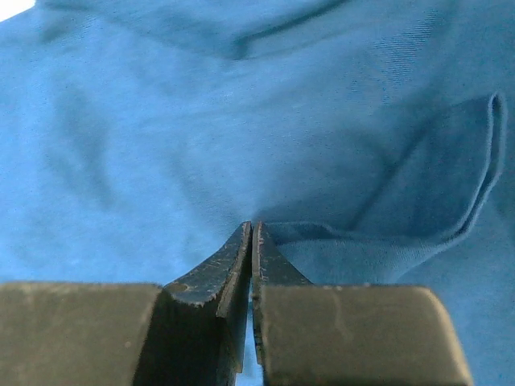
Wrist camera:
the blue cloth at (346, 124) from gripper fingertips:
0.064 metres.
